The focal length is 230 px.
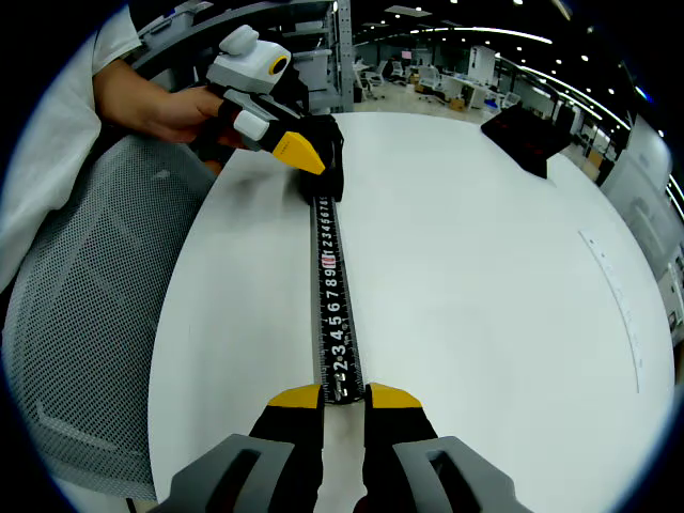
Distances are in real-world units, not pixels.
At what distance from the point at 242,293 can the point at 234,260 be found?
1.57 inches

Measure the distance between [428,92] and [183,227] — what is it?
4.914 metres

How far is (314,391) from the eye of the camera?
0.305 feet

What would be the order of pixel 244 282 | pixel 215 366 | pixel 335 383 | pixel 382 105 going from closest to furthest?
1. pixel 335 383
2. pixel 215 366
3. pixel 244 282
4. pixel 382 105

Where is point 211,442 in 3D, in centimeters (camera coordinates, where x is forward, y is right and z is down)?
(10.4, -9.6, 12.2)

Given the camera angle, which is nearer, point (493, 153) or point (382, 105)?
point (493, 153)

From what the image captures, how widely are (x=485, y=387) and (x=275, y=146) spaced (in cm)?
27.0

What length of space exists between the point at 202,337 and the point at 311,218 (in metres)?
0.151

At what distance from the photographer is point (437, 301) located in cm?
16.8

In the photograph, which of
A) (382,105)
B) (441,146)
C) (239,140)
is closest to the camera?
(239,140)

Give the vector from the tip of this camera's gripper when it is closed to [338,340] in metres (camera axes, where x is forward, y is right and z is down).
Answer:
(0.009, -0.008, -0.019)

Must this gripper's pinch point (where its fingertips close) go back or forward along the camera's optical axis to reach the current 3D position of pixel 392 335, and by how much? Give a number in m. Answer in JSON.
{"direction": "forward", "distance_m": 0.029}

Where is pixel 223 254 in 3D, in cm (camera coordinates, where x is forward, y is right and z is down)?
(20.0, -12.0, -1.6)

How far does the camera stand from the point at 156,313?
18.5cm

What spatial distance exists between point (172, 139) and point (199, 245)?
0.145 m

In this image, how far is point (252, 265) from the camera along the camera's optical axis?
191 mm

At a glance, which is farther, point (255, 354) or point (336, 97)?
point (336, 97)

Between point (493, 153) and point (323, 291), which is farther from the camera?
point (493, 153)

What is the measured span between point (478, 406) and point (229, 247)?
0.258m

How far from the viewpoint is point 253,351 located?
0.147 meters

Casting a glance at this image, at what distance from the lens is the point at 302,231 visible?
0.214 m

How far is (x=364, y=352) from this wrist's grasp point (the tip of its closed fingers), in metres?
0.025

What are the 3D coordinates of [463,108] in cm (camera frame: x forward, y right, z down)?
(287.0, 211.8, -292.8)

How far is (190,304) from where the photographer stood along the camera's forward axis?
16.8 cm

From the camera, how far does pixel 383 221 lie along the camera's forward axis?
21.8cm

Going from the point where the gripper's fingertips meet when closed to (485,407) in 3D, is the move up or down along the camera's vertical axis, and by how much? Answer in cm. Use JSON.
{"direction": "down", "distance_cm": 3.7}

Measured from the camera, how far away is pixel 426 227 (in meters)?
0.214
